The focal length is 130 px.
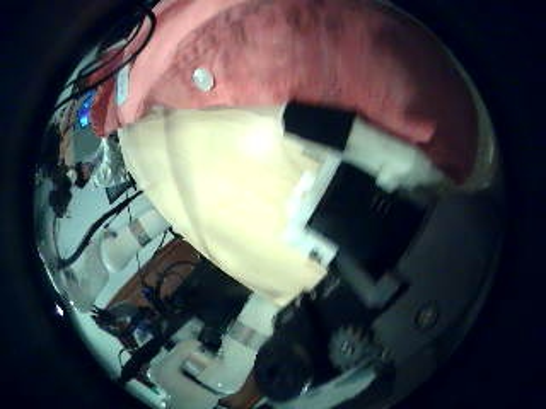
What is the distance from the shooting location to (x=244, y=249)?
14.9 centimetres

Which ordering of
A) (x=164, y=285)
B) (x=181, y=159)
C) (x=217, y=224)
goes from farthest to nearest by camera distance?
(x=164, y=285), (x=217, y=224), (x=181, y=159)

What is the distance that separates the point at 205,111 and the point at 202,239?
213mm

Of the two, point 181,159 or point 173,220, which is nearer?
point 181,159

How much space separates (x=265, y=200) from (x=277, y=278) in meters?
0.124

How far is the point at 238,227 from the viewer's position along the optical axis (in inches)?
5.03

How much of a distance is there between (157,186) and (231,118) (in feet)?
0.815

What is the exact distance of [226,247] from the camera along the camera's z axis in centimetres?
17.7

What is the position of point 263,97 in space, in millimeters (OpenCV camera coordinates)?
(-2, -49, 51)

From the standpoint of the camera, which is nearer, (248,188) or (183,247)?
(248,188)

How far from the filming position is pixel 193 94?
0.064 metres

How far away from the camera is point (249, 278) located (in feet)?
0.688

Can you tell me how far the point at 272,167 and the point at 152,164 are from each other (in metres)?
0.230

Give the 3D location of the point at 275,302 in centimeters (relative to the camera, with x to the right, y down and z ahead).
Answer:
(1.6, 22.8, 24.1)

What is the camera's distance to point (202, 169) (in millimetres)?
106

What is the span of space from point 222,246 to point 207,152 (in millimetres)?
140

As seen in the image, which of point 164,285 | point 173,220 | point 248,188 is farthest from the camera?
point 164,285

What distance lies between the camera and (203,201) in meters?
0.135

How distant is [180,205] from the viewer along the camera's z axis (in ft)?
0.607

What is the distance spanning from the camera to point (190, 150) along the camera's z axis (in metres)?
0.101

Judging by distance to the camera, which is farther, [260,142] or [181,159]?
[181,159]

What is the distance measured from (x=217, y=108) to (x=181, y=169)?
0.089 meters

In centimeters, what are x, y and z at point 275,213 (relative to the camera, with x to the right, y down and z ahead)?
(0.5, 0.9, 9.2)
